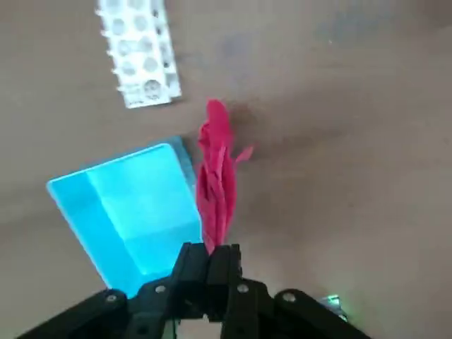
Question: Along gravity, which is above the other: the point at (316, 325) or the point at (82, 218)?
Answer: the point at (316, 325)

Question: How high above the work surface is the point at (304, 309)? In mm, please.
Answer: around 458 millimeters

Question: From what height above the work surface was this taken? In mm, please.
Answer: around 528 millimeters

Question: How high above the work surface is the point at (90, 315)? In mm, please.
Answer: around 464 millimeters

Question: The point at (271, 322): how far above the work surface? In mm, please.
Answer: around 457 millimeters

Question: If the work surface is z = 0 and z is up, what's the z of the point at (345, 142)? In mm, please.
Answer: around 0 millimeters

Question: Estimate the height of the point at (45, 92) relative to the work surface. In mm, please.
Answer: around 0 millimeters

